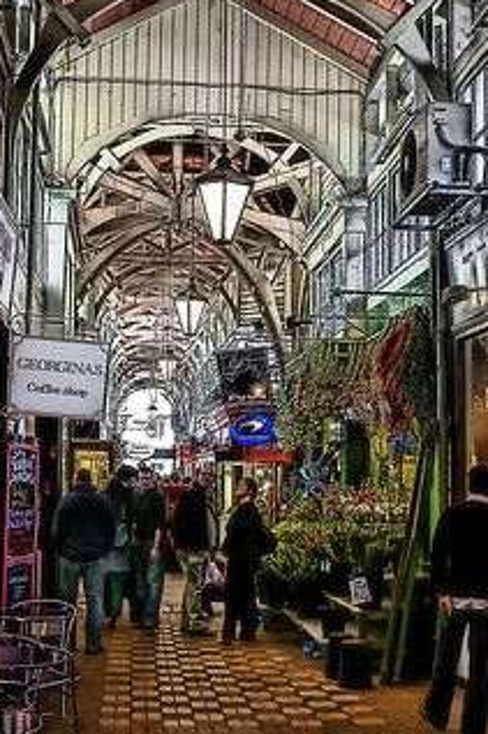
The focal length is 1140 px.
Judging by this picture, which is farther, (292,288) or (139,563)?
(292,288)

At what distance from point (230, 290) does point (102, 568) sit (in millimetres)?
16968

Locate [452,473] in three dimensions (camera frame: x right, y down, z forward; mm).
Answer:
(1769, 907, 9742)

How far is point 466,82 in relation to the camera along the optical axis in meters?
9.95

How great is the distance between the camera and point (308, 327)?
18.5 m

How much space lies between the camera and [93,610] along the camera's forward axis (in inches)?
408

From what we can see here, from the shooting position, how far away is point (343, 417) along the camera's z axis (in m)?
13.7

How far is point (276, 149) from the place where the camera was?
18259 mm

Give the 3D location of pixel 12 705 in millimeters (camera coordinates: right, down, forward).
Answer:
(-1142, 1667, 5557)

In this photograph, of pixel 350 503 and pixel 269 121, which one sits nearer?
pixel 350 503

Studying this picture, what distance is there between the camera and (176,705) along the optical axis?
8.33 metres

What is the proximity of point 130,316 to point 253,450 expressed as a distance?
738 inches

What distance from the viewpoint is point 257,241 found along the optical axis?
71.3ft

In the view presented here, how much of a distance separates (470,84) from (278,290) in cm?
1332

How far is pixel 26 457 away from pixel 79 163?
17.8 feet

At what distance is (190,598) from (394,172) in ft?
17.5

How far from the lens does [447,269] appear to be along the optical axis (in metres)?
10.1

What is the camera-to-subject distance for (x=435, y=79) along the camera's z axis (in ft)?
33.3

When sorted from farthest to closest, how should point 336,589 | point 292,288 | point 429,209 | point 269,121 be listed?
point 292,288
point 269,121
point 336,589
point 429,209

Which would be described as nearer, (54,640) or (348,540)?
(54,640)

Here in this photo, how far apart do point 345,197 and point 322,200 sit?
257 centimetres

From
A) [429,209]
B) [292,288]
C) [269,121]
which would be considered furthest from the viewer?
[292,288]

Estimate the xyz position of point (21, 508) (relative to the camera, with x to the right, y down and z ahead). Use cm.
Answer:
(-207, 132, 1053)
